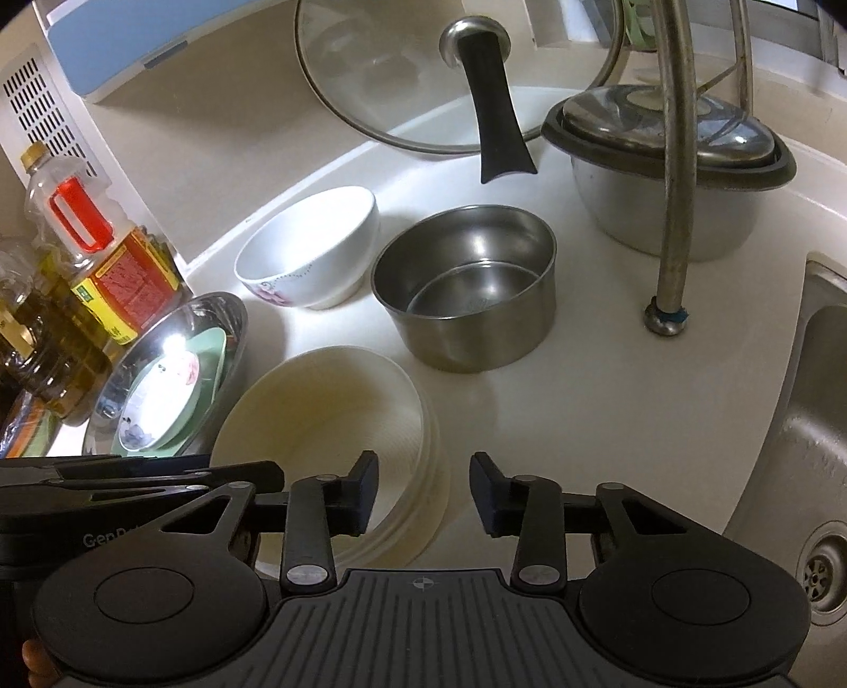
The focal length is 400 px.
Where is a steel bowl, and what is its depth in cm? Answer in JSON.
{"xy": [466, 285], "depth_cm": 27.8}
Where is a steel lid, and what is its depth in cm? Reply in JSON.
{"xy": [624, 118], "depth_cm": 19.8}
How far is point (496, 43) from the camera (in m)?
0.245
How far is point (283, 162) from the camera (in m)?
0.361
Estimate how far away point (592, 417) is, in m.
0.190
